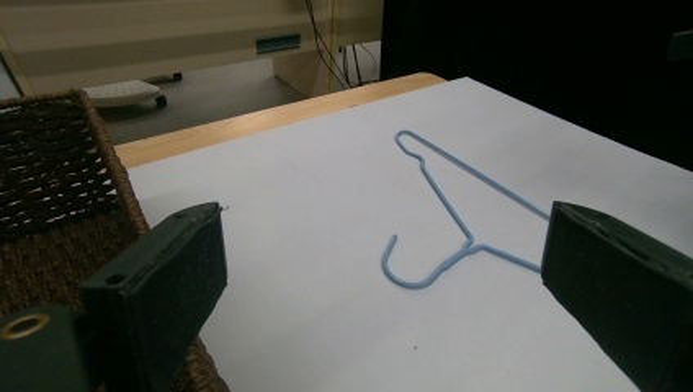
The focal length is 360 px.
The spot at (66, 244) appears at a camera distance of 12.0 inches.
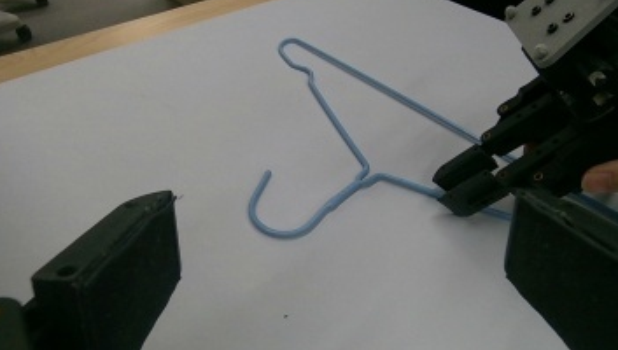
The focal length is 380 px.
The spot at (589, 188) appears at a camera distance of 7.8 inches.
